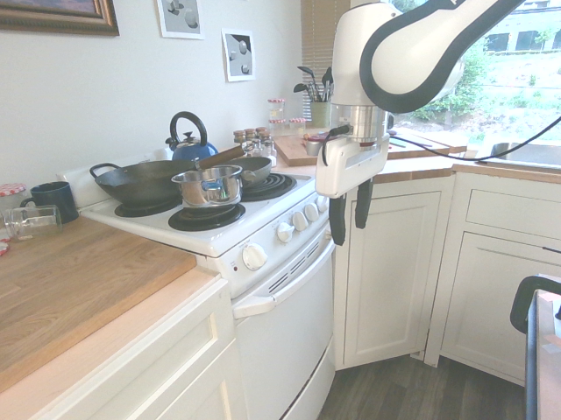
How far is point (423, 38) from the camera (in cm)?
35.9
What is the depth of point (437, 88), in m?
0.378
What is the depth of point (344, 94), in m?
0.505
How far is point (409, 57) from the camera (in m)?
0.366
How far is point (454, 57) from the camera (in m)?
0.359
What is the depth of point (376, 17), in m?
0.460
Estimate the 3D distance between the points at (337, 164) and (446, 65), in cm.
17.9
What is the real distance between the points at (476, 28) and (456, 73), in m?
0.096
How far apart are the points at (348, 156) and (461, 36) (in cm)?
20.8
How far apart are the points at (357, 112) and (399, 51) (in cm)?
13.6
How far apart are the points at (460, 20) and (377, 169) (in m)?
0.292
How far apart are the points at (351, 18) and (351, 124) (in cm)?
14.0
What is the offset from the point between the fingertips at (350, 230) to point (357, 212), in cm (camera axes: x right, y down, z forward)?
1.8, -3.3, 2.5
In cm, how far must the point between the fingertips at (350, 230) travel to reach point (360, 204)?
5.5
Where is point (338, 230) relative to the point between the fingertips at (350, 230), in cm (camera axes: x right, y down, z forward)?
-2.8, -0.3, -4.7
